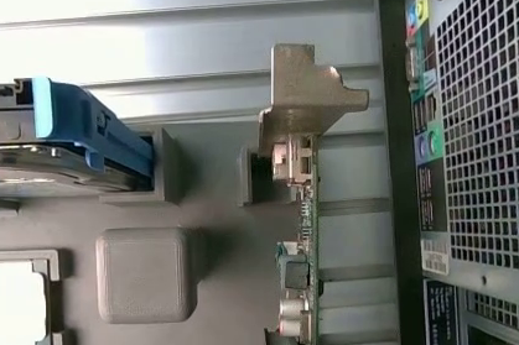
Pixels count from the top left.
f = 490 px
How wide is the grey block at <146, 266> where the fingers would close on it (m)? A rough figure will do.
My estimate is 0.03 m.

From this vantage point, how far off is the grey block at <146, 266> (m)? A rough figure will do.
It's 0.15 m away.

